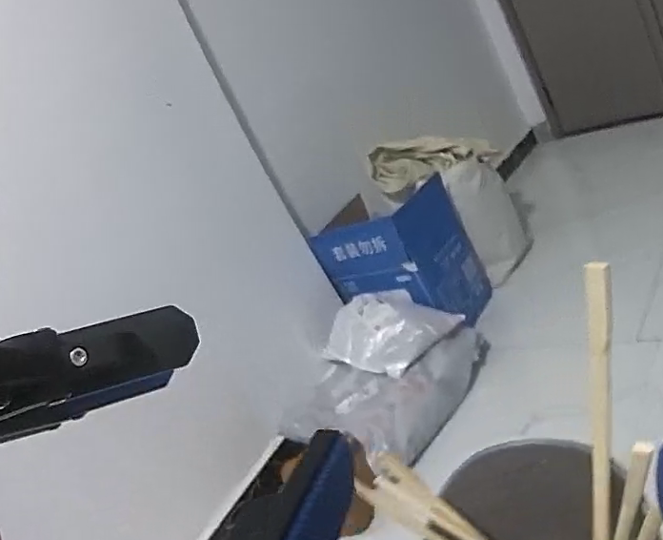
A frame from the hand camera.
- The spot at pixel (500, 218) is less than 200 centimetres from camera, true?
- yes
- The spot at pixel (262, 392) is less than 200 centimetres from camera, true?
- yes
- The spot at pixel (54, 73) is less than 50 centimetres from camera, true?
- no
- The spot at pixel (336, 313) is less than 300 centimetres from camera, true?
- yes
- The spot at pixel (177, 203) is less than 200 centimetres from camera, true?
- yes
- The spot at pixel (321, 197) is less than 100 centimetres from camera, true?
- no
